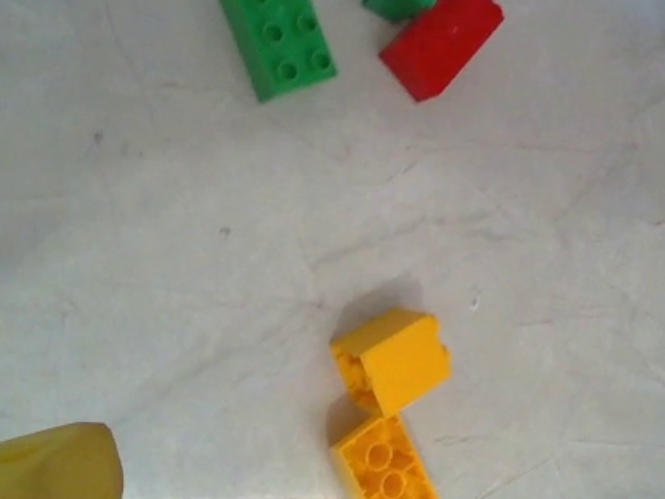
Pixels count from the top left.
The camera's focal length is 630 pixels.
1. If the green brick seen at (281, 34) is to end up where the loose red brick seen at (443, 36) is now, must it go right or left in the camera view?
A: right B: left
A: right
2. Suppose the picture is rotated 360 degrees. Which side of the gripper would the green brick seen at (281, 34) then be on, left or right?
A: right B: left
B: left
